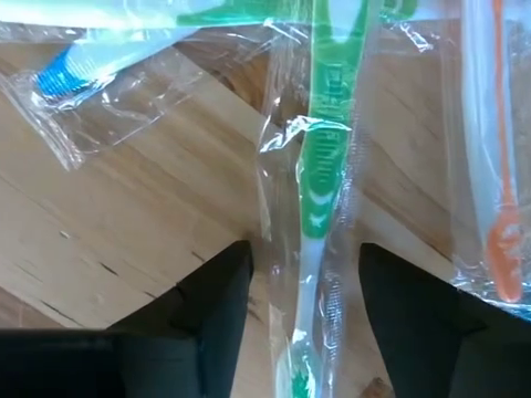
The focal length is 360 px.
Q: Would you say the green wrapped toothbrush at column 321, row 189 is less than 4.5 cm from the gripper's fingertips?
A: yes
